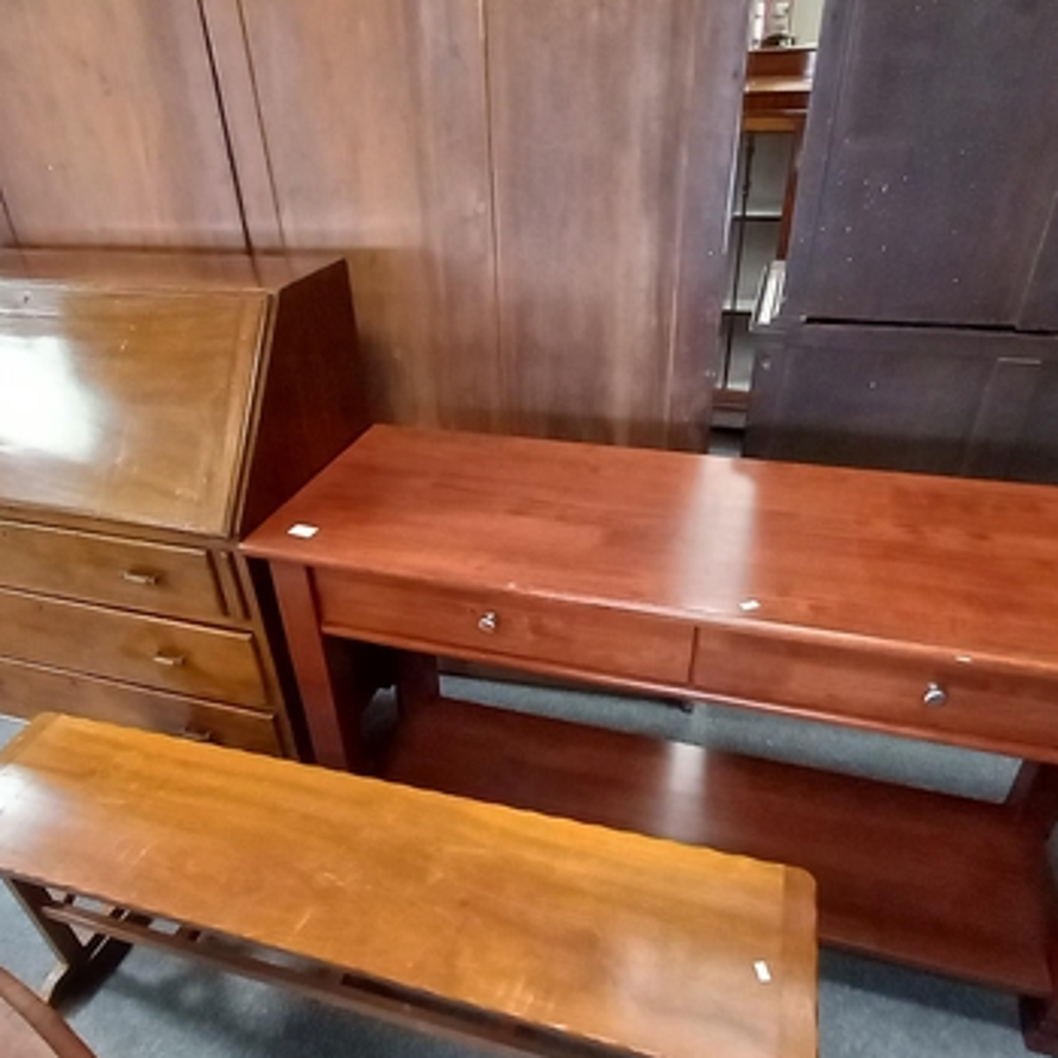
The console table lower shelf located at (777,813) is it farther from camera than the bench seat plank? yes
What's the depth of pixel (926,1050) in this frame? Looks like 138 cm.
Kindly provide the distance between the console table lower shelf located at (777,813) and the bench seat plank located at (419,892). I get 67 cm.
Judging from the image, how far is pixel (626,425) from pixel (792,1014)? Straight line: 99 cm.
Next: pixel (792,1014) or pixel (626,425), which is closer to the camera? pixel (792,1014)
